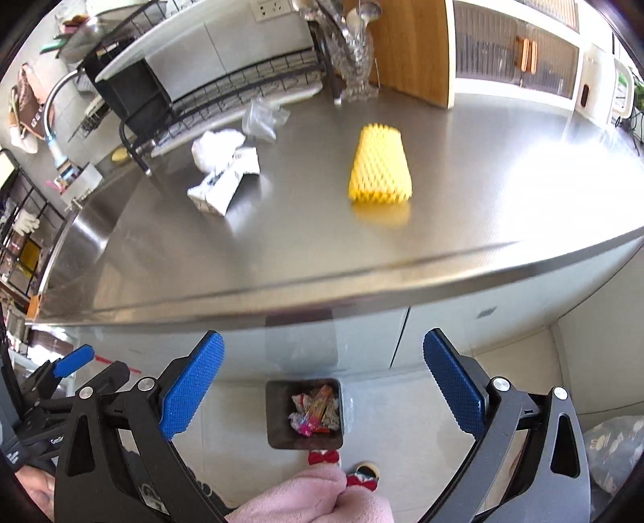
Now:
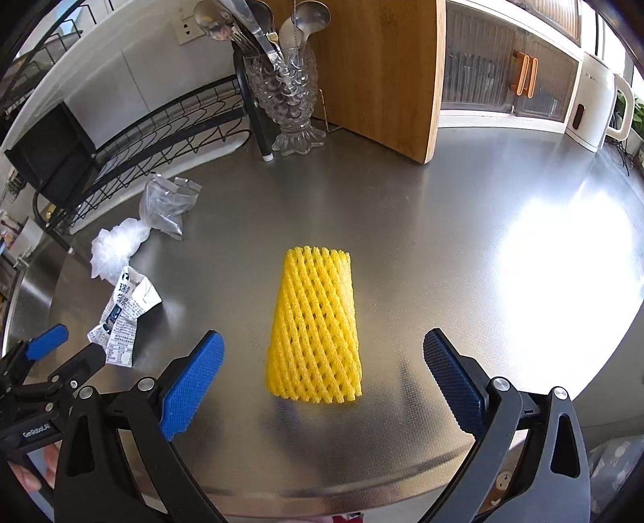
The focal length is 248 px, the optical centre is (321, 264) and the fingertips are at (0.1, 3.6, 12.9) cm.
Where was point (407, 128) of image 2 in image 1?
[435, 85]
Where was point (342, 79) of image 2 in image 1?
[390, 53]
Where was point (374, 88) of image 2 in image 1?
[412, 60]
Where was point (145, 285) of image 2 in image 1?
[251, 156]
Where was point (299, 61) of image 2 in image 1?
[362, 38]
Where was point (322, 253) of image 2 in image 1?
[384, 128]
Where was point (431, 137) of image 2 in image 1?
[451, 90]
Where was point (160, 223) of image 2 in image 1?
[258, 131]
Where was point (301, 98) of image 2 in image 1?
[363, 62]
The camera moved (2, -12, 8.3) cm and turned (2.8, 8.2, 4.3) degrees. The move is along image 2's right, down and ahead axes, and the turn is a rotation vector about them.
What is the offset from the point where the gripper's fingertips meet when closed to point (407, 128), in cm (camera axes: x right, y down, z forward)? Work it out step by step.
Match in image 1: (435, 85)
Lens distortion: too large to triangulate
Depth ≈ 21.1 cm
Right of the camera ≈ 8.6 cm
Down from the camera ≈ -13.7 cm
From the fingertips = (right, down, depth) - fingertips = (8.6, -13.7, 21.1) - (0.1, 3.6, 12.9) = (8.5, -17.3, 8.2) cm
If I closed now, would that point be between the fingertips? no
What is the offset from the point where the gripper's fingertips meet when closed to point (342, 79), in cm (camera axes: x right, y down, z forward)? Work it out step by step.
Match in image 1: (390, 53)
Lens distortion: too large to triangulate
Depth ≈ 22.3 cm
Right of the camera ≈ 2.4 cm
Down from the camera ≈ -21.0 cm
From the fingertips = (right, down, depth) - fingertips = (2.4, -21.0, 22.3) - (0.1, 3.6, 12.9) = (2.3, -24.6, 9.4) cm
If I closed now, would that point be between the fingertips? no
